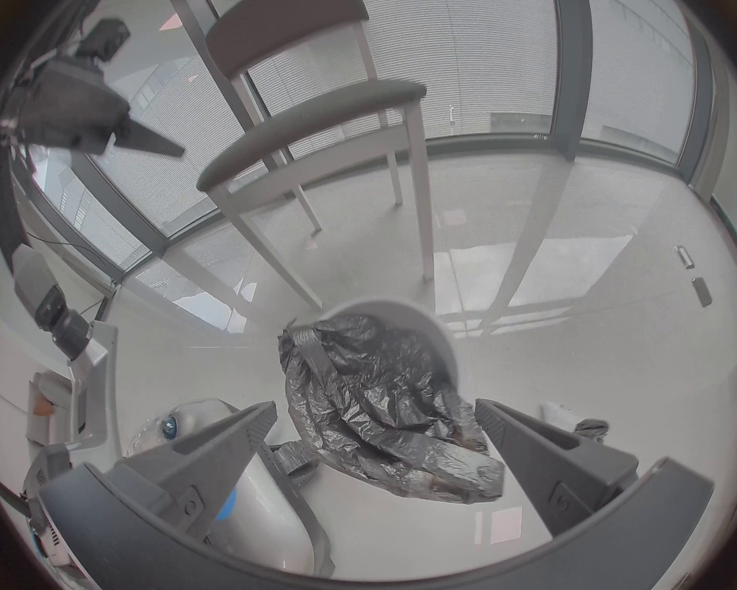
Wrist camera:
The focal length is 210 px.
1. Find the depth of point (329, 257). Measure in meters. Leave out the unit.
0.72
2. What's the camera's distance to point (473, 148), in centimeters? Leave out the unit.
84
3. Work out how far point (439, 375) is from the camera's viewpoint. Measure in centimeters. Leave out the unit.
25
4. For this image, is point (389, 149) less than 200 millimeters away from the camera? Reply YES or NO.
NO
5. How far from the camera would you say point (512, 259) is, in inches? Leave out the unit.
21
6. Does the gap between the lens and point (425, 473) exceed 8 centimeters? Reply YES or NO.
YES
